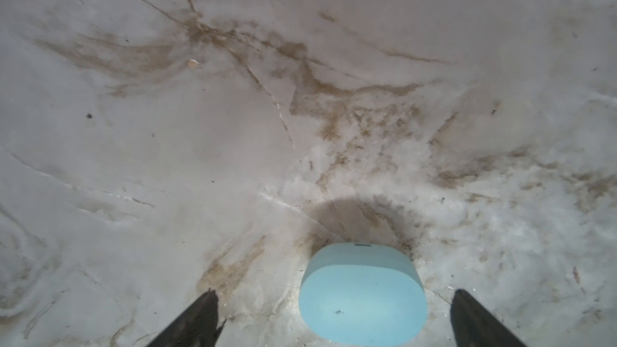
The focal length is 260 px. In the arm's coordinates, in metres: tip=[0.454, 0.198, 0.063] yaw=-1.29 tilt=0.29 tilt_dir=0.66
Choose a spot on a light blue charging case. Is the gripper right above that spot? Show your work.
Light blue charging case: pixel (361, 290)
Where the gripper would land: (341, 270)
Offset right in the image: about 0.009 m
Offset up in the image: about -0.009 m
Image right, in the arm's axes = (cos(yaw), sin(yaw)) = (cos(-1.29), sin(-1.29)) = (0.277, -0.961)
Image up, in the arm's axes = (-sin(yaw), cos(yaw)) = (0.961, 0.277)
Move = offset right * image right + offset up * image up = 0.009 * (0.277, -0.961) + (-0.009) * (0.961, 0.277) = (-0.006, -0.011) m
New position = tip + move = (0.454, 0.198) + (-0.006, -0.011) = (0.448, 0.187) m
Distance to move = sqrt((-0.006)^2 + (-0.011)^2) = 0.013 m
Lined up (within 0.02 m)? 0.013 < 0.02, so yes
